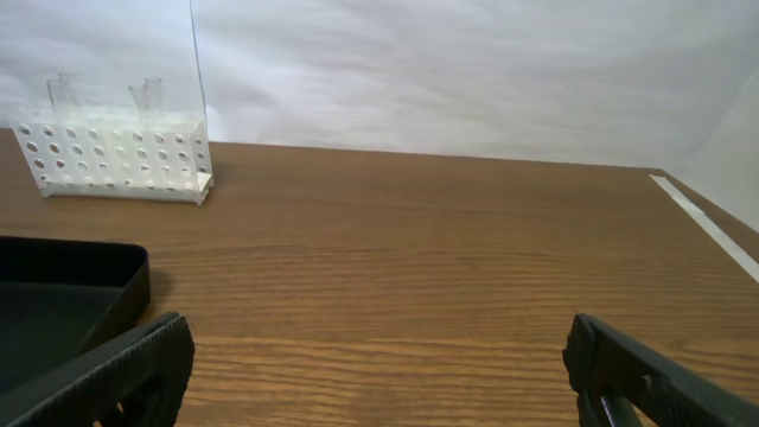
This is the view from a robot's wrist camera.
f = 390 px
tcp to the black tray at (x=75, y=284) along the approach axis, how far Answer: 0.190 meters.
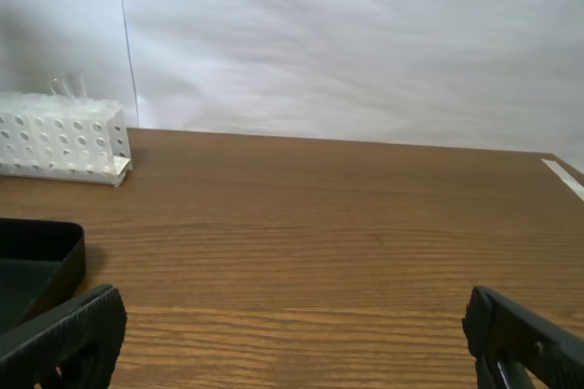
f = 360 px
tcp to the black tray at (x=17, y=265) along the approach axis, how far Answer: 0.182 meters.
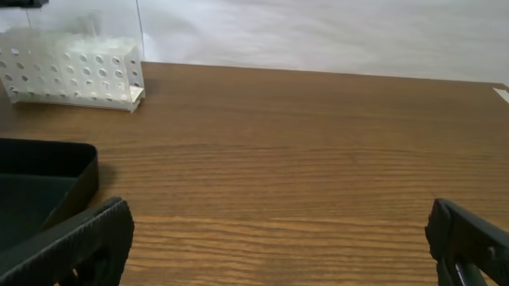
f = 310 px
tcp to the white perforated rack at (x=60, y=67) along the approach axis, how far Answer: 0.321 meters.
